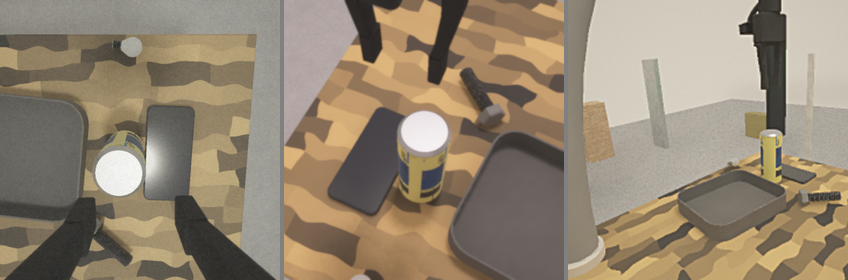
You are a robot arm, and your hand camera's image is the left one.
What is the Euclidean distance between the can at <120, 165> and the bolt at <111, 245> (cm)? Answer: 19.0 cm
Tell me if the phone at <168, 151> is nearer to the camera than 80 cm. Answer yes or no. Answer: yes
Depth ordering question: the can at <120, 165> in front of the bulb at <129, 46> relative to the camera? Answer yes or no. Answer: yes
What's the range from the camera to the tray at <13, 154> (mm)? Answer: 370 mm
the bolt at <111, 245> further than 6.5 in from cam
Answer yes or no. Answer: yes
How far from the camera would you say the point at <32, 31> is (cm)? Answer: 110.5 cm
